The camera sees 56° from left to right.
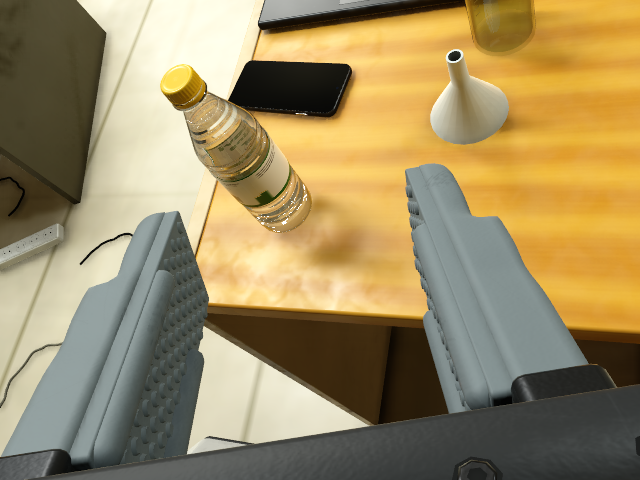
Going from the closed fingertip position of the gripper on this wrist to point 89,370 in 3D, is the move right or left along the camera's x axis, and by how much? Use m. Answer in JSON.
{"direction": "left", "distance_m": 0.033}

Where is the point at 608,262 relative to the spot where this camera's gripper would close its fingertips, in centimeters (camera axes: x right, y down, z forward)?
(24.8, 2.0, 35.2)

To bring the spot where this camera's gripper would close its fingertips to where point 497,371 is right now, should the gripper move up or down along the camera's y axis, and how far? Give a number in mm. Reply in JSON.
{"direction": "down", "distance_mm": 19}

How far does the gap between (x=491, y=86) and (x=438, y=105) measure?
0.181ft

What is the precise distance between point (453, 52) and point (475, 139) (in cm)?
9.2

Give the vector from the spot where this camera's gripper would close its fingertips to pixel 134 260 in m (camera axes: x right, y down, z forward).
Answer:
(-0.035, 0.005, -0.024)

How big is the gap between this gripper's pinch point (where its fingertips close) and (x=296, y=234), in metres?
0.481

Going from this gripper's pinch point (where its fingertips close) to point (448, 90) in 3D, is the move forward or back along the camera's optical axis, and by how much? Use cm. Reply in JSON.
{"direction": "forward", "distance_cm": 43.7}

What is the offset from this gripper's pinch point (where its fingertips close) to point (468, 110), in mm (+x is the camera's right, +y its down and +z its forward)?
(150, -126, 434)

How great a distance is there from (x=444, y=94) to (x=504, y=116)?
0.064 m

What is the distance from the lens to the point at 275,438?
1365 millimetres

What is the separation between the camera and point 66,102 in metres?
2.001

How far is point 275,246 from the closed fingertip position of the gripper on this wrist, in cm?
48.5

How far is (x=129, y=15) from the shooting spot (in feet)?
7.630

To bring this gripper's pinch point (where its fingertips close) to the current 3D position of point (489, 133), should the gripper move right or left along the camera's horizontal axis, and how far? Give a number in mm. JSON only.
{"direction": "right", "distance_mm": 174}

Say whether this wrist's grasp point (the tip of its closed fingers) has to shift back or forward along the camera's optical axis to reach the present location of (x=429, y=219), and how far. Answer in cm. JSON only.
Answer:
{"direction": "back", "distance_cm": 3.2}

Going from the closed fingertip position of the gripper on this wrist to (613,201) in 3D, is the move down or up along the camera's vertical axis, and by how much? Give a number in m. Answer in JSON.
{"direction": "up", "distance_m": 0.033}

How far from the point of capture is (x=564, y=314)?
500mm

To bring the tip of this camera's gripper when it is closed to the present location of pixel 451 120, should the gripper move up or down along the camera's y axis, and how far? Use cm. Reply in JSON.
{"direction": "up", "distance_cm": 11.9}

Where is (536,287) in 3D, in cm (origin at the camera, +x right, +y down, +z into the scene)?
(3.5, 0.8, 9.7)
